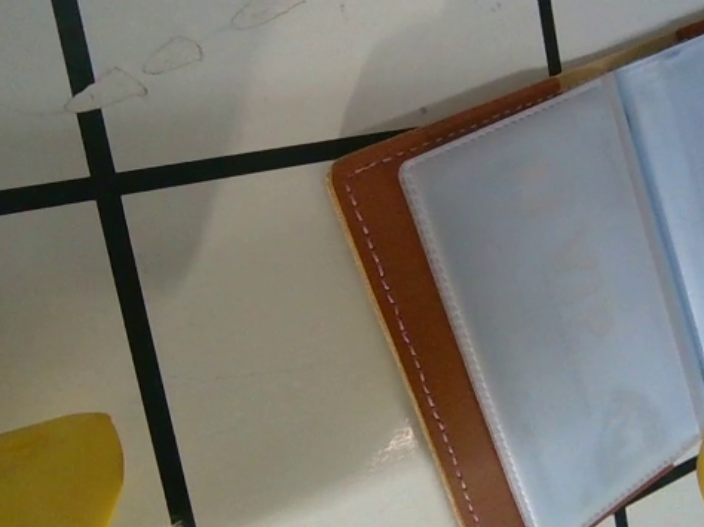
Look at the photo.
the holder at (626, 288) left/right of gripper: Right.
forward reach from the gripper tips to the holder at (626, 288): 5.0 centimeters.
